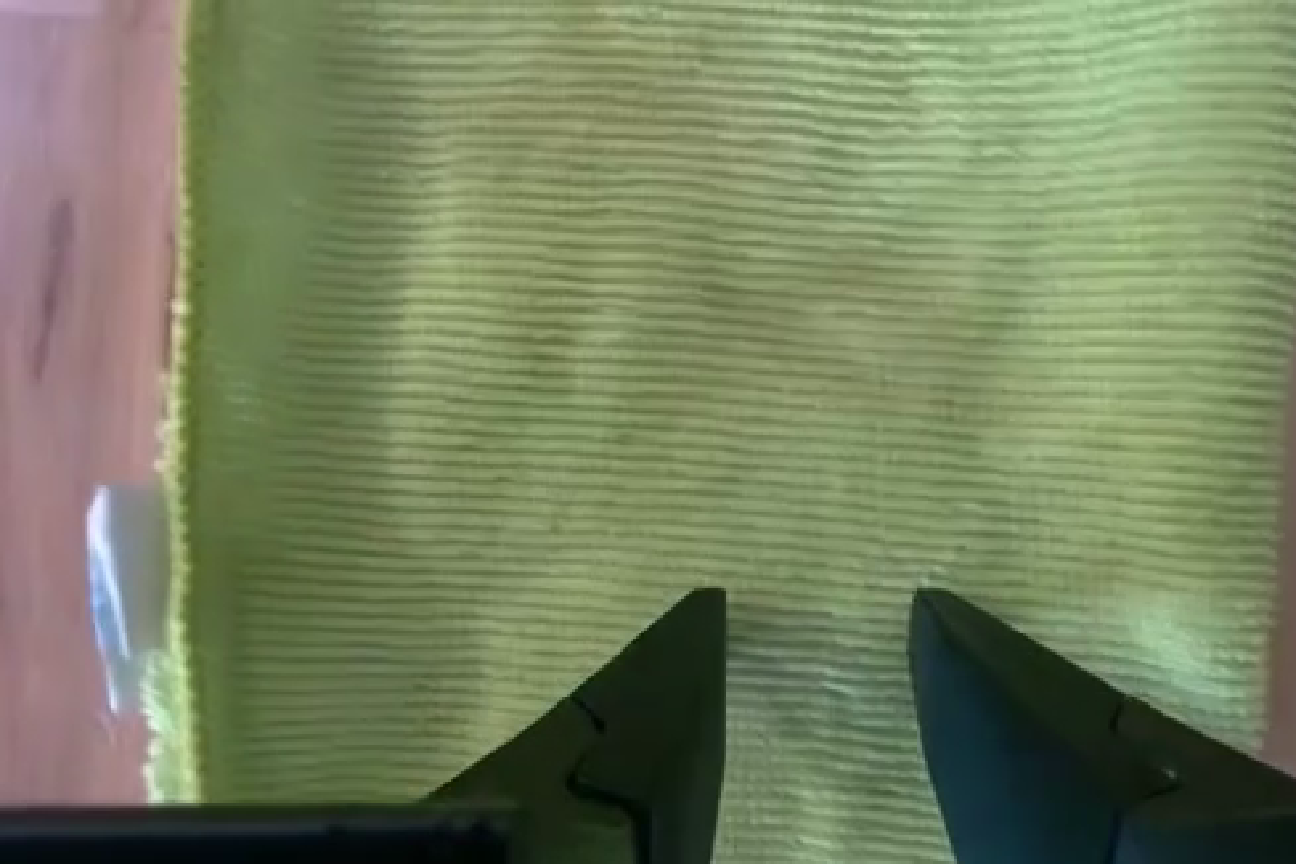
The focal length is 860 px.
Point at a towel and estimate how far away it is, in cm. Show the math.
Pixel: (767, 298)
Edges: (170, 432), (1276, 486)
Size in pixels = sqrt((1276 - 170)^2 + (486 - 432)^2) = 1107 px
Real size: about 13.9 cm
Depth = focal length * real size / size in pixels = 860 * 13.9 / 1107 = 10.8 cm
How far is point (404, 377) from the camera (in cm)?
11.3
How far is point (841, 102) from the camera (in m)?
0.108
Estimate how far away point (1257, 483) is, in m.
0.104
